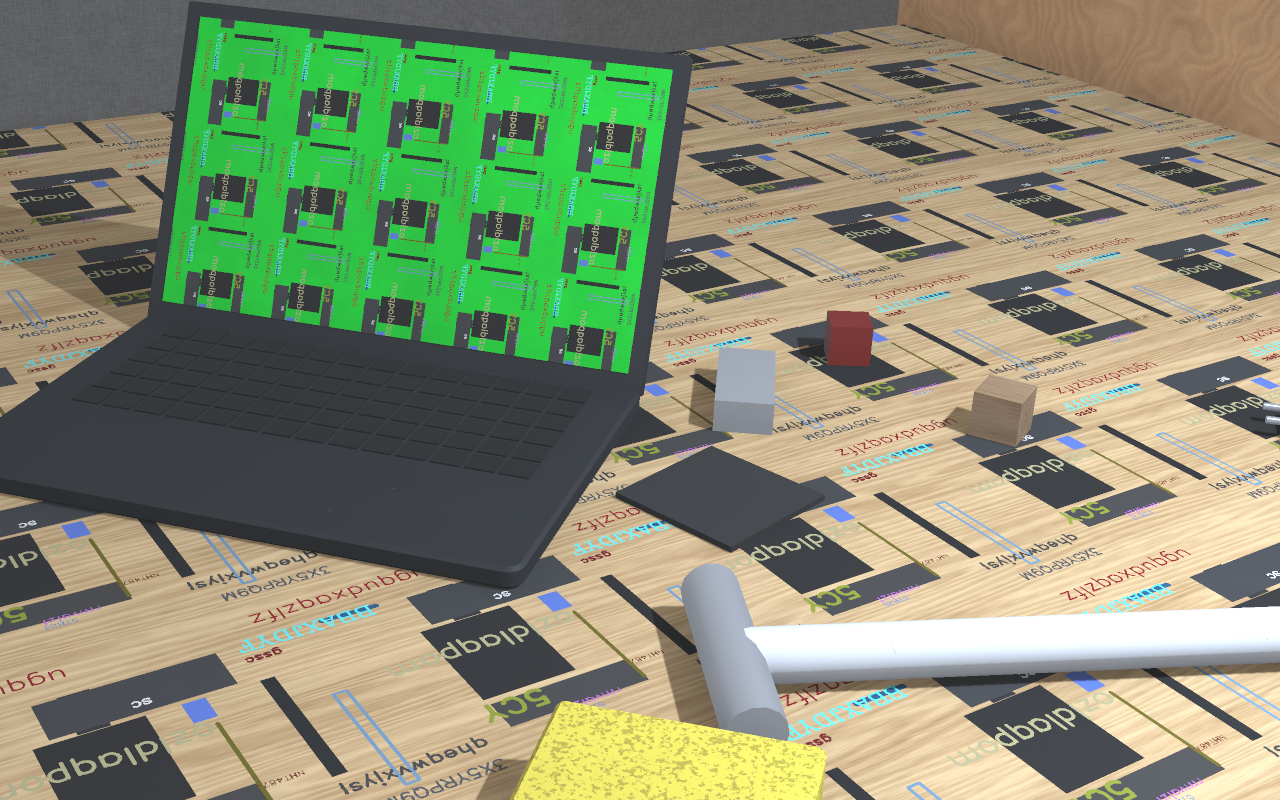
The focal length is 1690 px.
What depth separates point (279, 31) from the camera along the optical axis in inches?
39.68

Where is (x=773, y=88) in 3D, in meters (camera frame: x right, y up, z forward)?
(0.128, 0.300, 1.622)

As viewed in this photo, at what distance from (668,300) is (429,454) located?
289mm

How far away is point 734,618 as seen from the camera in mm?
724

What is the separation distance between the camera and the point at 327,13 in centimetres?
386.3

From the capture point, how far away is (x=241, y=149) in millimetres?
1015

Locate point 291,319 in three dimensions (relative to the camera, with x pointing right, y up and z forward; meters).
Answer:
(-0.208, 0.048, 1.009)

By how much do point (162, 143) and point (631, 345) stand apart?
60.0cm

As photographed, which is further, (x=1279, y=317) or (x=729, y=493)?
(x=1279, y=317)

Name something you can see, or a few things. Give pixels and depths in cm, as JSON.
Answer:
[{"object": "cube", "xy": [848, 338], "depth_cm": 102.8}]

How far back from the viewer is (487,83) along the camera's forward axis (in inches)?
38.50

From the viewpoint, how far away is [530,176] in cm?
97.3

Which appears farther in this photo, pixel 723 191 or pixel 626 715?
pixel 723 191

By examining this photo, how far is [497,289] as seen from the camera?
978 mm

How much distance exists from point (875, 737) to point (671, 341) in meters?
0.41

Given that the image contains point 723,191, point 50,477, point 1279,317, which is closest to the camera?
point 50,477

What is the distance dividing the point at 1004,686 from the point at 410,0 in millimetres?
3456

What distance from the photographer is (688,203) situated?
51.23 inches
